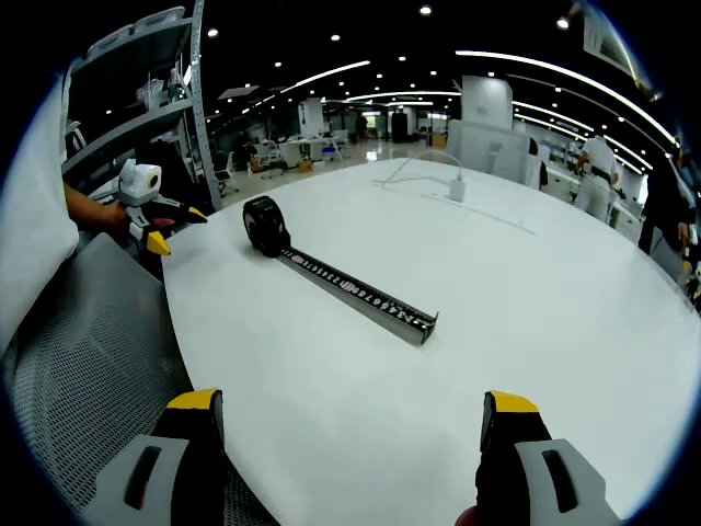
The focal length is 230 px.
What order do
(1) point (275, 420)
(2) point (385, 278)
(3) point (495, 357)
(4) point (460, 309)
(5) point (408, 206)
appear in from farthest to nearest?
(5) point (408, 206) > (2) point (385, 278) > (4) point (460, 309) > (3) point (495, 357) > (1) point (275, 420)

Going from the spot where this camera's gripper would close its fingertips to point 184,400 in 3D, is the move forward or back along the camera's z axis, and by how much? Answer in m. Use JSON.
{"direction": "back", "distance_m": 0.048}

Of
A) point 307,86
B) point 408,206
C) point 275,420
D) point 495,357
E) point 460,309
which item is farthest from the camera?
point 307,86

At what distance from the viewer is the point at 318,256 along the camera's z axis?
0.307 metres

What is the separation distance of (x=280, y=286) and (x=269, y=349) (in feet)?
0.291

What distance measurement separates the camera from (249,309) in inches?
9.14

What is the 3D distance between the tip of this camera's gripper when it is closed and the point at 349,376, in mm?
48

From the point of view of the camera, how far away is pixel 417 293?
244 millimetres

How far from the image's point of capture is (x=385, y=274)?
27.1cm

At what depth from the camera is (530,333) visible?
18.5 centimetres

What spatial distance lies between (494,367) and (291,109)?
617.8cm

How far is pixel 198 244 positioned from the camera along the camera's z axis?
40.4cm

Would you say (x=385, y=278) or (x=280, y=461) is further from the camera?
(x=385, y=278)

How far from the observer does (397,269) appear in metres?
0.279

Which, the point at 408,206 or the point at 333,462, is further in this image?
the point at 408,206

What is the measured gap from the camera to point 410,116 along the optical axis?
4.528 metres

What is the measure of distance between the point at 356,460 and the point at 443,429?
6.4 centimetres

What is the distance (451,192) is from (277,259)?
0.429 meters

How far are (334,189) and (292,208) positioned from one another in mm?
145

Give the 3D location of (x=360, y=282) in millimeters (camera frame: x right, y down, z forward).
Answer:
(8, 5, 255)

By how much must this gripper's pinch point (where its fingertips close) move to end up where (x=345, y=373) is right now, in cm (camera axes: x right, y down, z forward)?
(-1.0, 1.4, 4.8)

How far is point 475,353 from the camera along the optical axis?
178 mm

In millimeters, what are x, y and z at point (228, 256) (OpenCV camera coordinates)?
(-200, -34, 331)

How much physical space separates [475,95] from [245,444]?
4.986 metres

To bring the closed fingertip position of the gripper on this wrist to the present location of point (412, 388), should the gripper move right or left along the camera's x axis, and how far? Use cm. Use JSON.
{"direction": "right", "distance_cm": 4.1}

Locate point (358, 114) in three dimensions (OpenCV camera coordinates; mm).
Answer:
(125, -4073, 4741)
